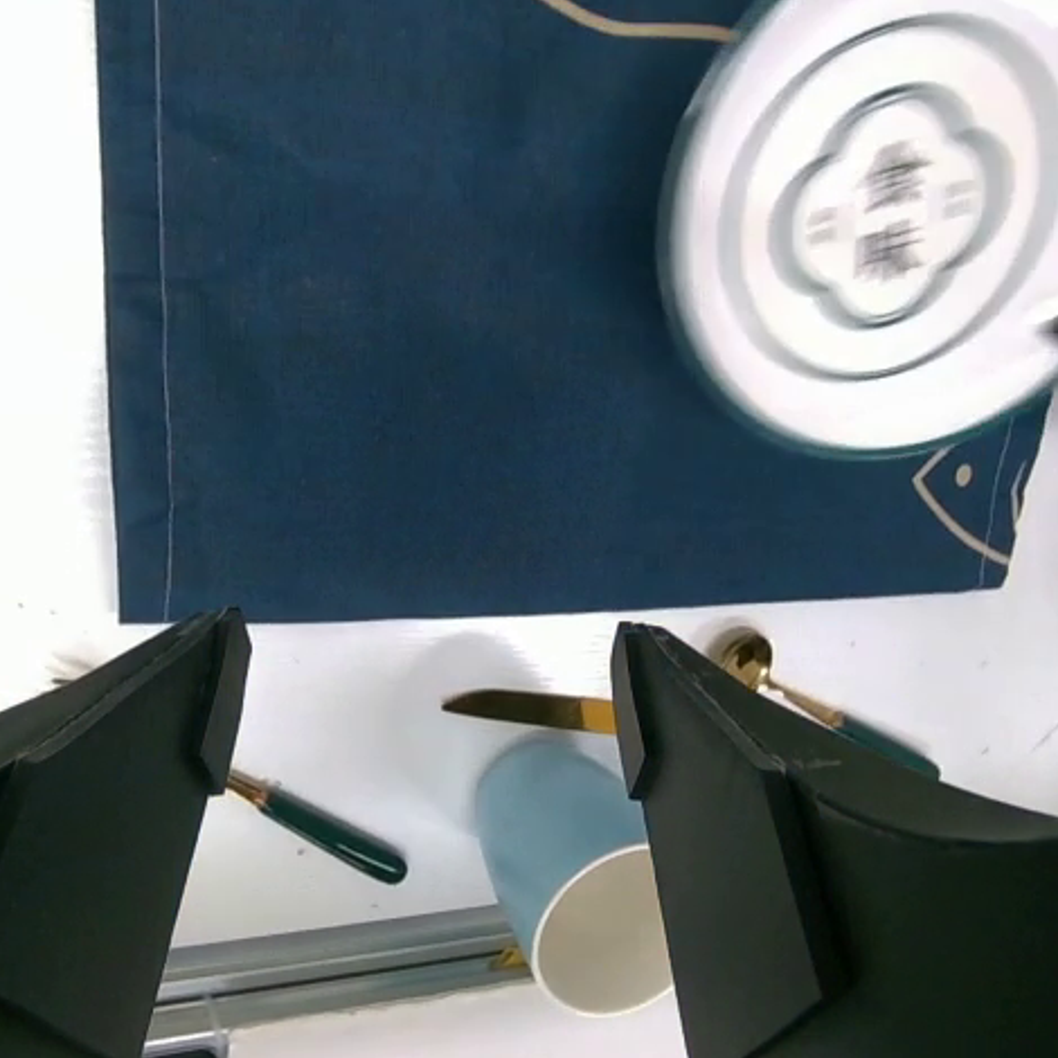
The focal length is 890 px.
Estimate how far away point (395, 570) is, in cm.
38.0
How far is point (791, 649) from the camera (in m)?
0.46
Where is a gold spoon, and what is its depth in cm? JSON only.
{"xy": [746, 653], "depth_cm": 44.6}
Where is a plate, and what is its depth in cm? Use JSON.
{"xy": [912, 172], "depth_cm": 30.1}
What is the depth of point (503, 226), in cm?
35.1
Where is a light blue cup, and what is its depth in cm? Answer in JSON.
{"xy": [561, 829], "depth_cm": 36.4}
